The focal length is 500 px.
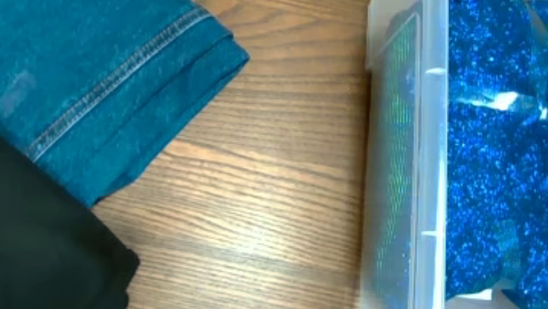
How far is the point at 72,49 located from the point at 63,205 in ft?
0.337

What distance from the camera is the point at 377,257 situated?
32.9 cm

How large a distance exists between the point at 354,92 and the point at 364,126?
28 millimetres

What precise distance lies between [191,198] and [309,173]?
0.088m

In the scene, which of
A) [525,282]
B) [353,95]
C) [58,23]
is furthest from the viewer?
[353,95]

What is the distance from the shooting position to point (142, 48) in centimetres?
32.2

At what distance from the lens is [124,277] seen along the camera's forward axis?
0.291 m

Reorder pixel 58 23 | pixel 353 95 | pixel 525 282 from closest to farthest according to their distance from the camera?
pixel 58 23 < pixel 525 282 < pixel 353 95

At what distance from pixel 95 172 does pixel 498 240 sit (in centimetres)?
25.8

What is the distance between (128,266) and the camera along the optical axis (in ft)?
0.981

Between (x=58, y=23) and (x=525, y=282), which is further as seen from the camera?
(x=525, y=282)

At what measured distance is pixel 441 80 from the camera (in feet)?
0.838

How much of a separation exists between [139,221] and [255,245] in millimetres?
83

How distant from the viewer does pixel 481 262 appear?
1.087 ft

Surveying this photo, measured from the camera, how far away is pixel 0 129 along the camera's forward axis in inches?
11.50

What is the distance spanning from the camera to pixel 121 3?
326mm

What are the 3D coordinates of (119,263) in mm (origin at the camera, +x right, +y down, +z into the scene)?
(-94, 67, 293)

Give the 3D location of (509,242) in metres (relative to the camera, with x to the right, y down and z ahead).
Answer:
(0.146, 0.055, 0.337)

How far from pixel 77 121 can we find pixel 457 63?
25.3 centimetres

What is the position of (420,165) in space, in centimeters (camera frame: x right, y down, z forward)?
(6.6, 0.5, 24.3)

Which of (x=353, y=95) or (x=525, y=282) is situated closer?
(x=525, y=282)

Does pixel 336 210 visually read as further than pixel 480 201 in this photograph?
Yes

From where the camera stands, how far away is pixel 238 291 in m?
0.341
